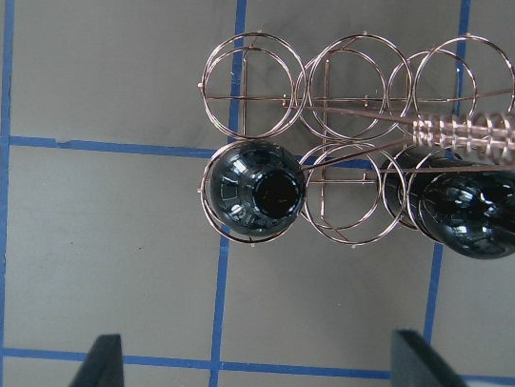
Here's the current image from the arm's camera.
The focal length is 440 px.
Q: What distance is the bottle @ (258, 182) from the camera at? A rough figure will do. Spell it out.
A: Twenty-three centimetres
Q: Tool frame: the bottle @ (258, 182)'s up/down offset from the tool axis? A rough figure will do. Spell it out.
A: Up by five centimetres
